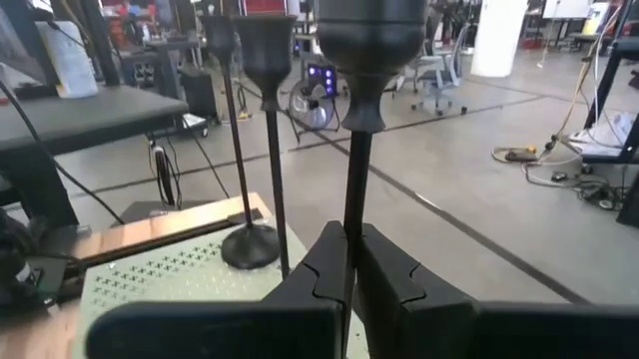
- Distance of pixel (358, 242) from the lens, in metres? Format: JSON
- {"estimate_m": 0.090}
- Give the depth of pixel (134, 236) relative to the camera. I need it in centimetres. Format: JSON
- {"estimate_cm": 60.4}
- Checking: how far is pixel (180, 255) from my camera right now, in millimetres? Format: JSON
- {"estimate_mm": 352}
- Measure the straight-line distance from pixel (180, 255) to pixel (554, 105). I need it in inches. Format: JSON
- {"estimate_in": 197.9}
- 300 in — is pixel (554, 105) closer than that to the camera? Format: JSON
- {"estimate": true}
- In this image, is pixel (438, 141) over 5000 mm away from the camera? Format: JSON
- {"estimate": false}
